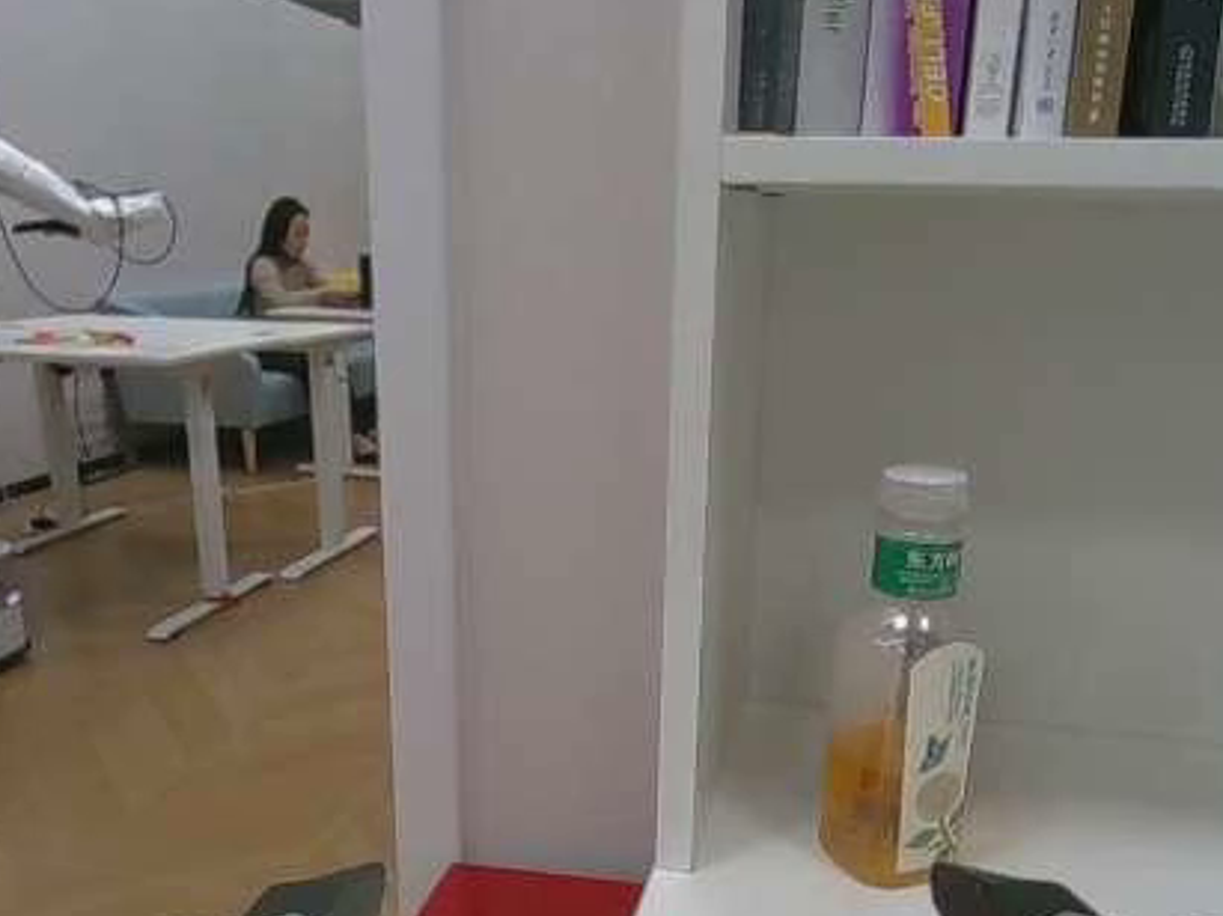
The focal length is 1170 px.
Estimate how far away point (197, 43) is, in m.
5.132
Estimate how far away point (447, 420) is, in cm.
79.3
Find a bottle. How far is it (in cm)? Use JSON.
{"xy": [909, 676], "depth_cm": 53.5}
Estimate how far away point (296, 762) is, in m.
2.381
